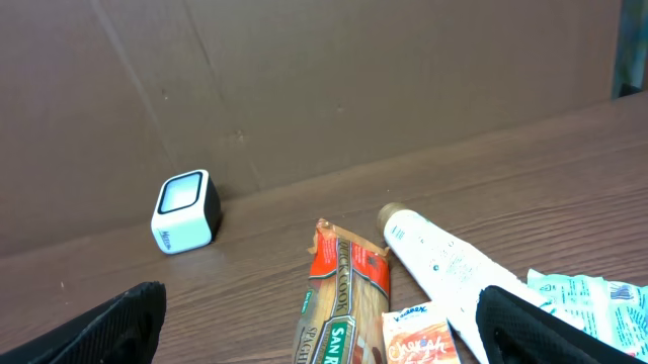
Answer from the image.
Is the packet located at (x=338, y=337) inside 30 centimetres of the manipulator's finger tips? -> yes
